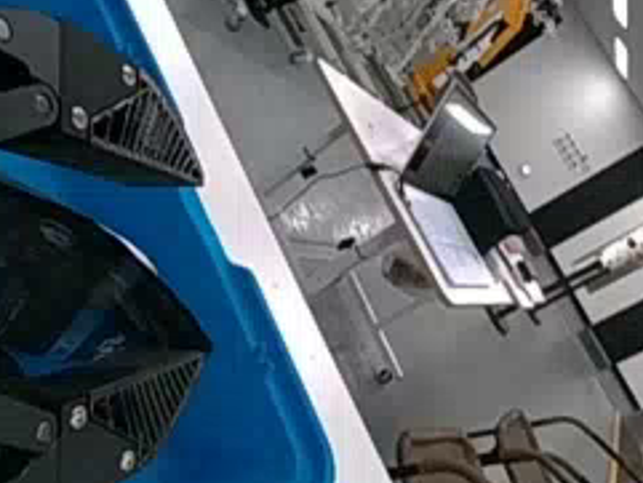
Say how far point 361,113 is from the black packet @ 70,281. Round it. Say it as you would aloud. one hundred thirteen centimetres
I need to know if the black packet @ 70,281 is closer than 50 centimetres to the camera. yes
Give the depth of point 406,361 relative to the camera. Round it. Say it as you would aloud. two hundred sixty-two centimetres
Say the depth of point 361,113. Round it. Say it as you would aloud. one hundred twenty-nine centimetres
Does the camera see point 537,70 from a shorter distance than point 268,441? no
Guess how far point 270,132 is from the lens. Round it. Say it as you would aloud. two hundred eighty-one centimetres
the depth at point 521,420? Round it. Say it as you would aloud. one hundred eighty centimetres
